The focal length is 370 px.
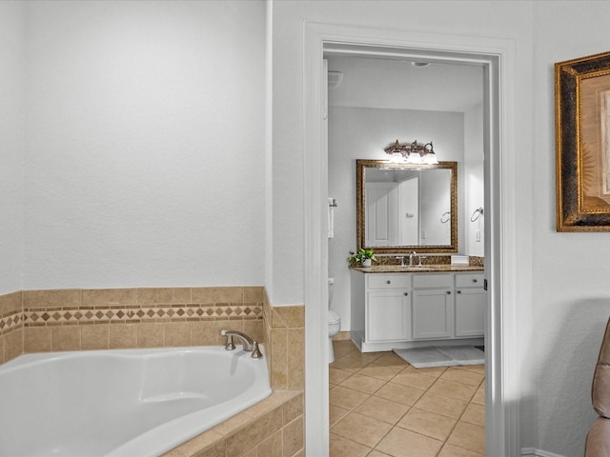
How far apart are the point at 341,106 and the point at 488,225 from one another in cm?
273

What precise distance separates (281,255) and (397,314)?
2.40 m

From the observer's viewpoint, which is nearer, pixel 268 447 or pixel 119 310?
pixel 268 447

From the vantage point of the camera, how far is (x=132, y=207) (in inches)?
84.4

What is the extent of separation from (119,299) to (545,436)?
2.30 m

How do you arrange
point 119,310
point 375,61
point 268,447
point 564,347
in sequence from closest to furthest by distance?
point 268,447
point 564,347
point 119,310
point 375,61

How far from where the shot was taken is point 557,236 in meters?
1.79

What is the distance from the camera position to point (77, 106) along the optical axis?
6.88ft

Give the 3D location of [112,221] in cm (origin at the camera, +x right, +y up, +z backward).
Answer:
(-109, 4, -212)

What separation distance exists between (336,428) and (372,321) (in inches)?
58.9

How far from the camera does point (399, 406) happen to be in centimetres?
258

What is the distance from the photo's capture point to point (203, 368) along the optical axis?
2.05 meters

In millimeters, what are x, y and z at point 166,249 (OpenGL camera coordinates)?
(-806, -125, -2178)

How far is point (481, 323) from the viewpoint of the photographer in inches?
152

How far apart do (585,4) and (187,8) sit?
6.78 ft

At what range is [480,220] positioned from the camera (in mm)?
4238

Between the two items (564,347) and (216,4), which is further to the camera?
(216,4)

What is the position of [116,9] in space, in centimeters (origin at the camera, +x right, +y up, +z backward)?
(-107, 124, -213)

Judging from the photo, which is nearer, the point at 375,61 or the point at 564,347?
the point at 564,347

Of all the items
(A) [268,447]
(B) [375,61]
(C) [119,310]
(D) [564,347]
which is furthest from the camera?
(B) [375,61]

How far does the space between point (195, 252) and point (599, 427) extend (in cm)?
196

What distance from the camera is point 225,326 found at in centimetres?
221

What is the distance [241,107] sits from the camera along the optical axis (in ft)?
7.42
